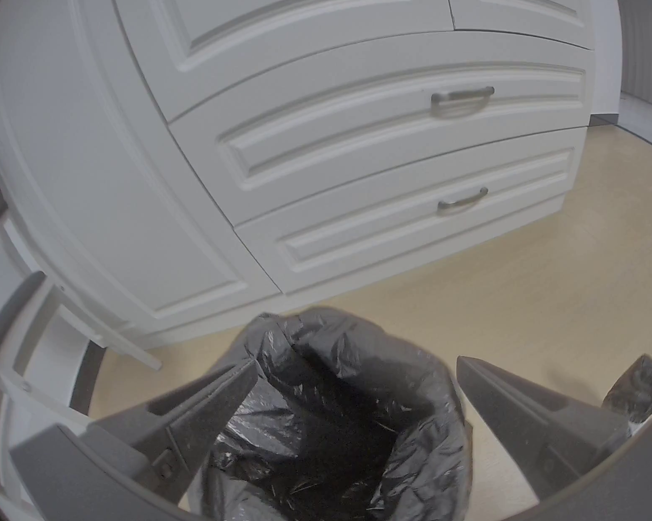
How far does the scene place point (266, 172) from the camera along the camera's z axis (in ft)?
0.950

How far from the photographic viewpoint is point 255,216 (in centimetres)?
33.5

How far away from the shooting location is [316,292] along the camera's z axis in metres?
0.484

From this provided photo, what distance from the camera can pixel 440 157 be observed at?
0.293 m

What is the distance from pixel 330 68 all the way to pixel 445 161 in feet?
0.732

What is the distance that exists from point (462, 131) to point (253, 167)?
31.8 centimetres

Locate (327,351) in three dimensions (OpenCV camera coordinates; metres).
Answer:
(0.001, 0.075, 0.173)

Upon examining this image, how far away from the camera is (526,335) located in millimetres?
285

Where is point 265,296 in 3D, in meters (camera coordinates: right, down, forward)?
(-0.130, 0.077, 0.464)

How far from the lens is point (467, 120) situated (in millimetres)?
251

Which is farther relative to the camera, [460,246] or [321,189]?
[460,246]

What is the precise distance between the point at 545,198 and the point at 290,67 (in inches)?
23.87

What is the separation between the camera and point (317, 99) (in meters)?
0.232

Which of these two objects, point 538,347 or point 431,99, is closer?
point 431,99

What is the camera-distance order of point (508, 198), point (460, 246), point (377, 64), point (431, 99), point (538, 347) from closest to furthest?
point (377, 64), point (431, 99), point (538, 347), point (508, 198), point (460, 246)

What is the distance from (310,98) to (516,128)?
1.160 ft

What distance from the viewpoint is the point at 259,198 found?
315mm

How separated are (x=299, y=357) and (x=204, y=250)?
0.281 meters

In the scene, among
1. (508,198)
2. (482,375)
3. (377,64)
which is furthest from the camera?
(508,198)

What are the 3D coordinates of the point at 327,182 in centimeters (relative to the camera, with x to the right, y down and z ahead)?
(0.1, -11.5, 31.1)

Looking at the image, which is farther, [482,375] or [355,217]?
[355,217]

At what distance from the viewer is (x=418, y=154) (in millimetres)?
290

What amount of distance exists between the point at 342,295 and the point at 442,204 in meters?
0.294
